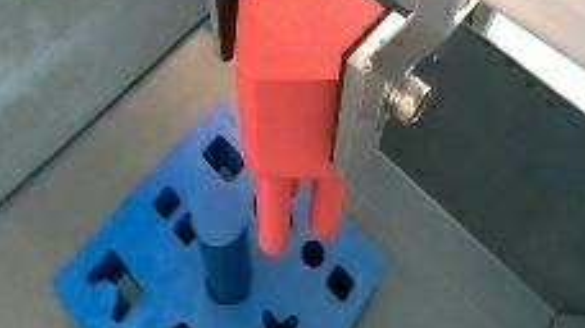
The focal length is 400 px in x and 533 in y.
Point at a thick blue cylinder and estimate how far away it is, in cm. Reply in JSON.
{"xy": [219, 216], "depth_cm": 29.2}
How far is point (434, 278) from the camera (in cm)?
43.2
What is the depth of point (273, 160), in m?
0.141
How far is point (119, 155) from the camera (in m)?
0.488
